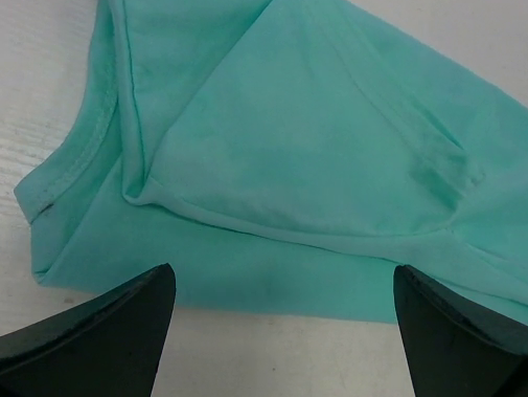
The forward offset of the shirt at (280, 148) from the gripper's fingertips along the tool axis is 4 inches.
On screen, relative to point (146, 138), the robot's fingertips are lower.
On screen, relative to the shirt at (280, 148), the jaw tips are lower.
